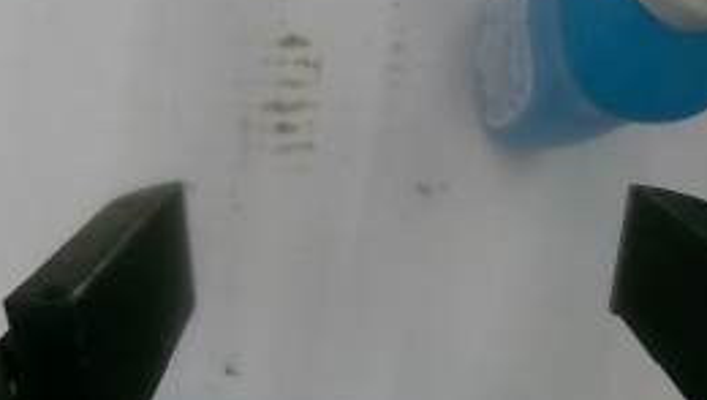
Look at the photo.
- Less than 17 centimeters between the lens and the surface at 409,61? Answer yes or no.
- no
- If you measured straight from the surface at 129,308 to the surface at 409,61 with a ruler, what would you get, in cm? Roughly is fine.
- 25 centimeters
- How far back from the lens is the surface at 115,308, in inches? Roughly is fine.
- 3 inches
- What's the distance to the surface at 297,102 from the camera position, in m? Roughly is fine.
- 0.31 meters
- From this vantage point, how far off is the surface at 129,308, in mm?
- 81 millimeters
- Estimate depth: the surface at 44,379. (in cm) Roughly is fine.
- 7 centimeters
